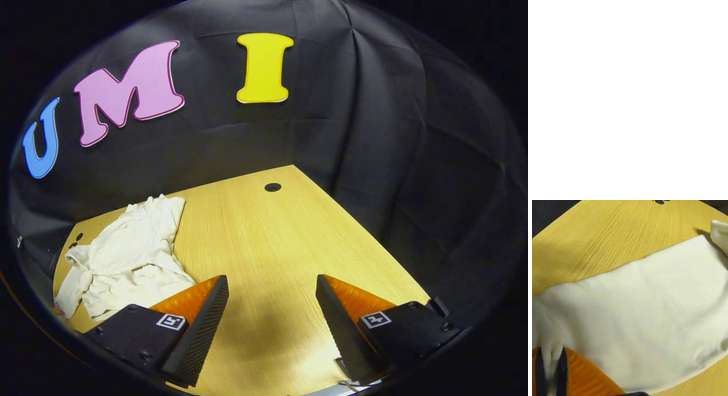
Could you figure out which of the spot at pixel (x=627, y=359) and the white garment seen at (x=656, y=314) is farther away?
white garment seen at (x=656, y=314)
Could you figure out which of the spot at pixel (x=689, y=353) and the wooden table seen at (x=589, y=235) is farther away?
wooden table seen at (x=589, y=235)
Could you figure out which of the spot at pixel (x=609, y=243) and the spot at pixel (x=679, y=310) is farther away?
spot at pixel (x=609, y=243)
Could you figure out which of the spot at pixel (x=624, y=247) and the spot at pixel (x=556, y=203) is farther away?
spot at pixel (x=556, y=203)
